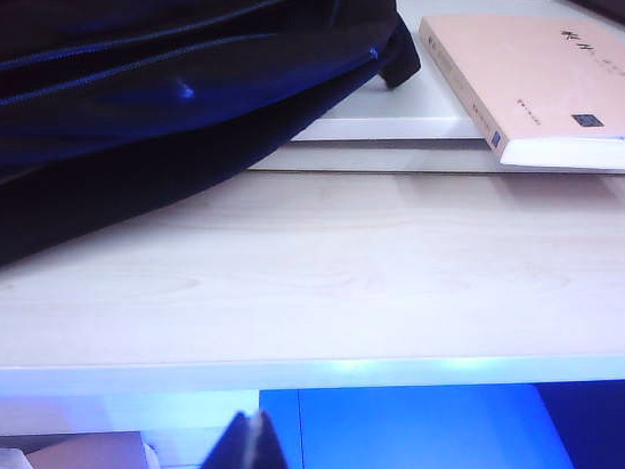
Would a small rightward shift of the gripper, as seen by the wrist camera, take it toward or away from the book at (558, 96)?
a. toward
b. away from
a
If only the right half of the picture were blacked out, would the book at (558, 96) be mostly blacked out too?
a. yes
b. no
a
